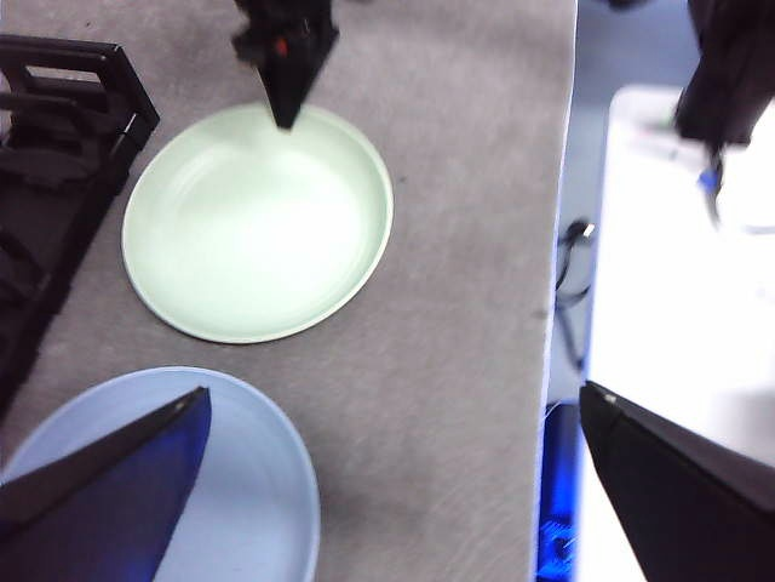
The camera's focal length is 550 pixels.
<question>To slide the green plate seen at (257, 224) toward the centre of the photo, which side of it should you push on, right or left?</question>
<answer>left</answer>
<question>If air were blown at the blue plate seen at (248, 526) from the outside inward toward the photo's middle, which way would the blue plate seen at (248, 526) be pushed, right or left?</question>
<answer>right</answer>
